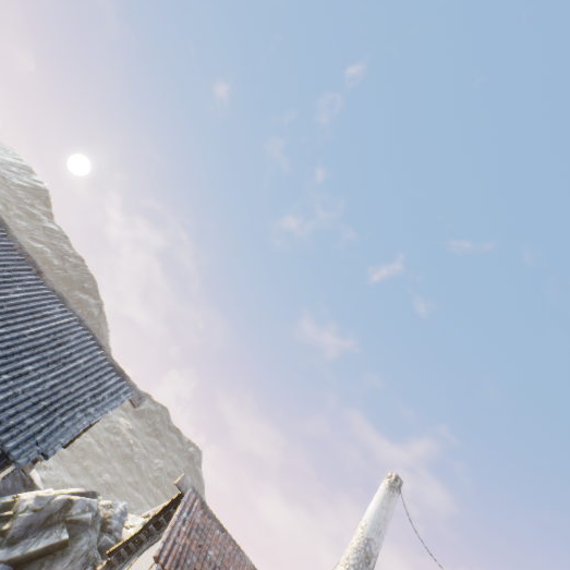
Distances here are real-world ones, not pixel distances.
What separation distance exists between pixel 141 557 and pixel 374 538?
8019 millimetres

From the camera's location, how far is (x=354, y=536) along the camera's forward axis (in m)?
13.2

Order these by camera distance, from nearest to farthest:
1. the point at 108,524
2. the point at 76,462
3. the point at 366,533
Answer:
the point at 366,533, the point at 108,524, the point at 76,462

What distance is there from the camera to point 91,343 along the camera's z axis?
32.5 feet

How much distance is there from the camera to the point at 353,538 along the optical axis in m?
13.1

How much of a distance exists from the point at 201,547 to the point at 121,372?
526 centimetres

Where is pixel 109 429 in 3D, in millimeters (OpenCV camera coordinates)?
(-40648, 33068, 78177)

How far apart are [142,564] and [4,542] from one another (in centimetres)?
789

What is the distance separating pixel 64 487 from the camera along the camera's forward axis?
44.1 meters

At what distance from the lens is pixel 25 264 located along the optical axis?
9.90 metres

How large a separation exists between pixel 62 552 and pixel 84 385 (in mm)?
9823

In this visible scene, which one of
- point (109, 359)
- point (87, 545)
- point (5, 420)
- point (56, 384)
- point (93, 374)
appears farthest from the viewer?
point (87, 545)

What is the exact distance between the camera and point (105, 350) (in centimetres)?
1021

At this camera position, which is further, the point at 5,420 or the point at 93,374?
the point at 93,374

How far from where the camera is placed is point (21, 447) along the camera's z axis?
657 centimetres

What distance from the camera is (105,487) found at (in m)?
58.5

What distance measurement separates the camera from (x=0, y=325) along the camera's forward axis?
7.89m

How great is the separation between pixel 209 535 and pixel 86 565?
7532 mm

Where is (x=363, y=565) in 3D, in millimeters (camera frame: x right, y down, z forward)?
(2569, 9476, 12322)

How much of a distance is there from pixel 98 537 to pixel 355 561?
10827 mm

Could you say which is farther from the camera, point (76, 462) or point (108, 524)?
point (76, 462)

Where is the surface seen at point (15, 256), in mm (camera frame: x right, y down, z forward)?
(-8056, -855, 9811)

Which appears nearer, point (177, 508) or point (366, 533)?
point (177, 508)
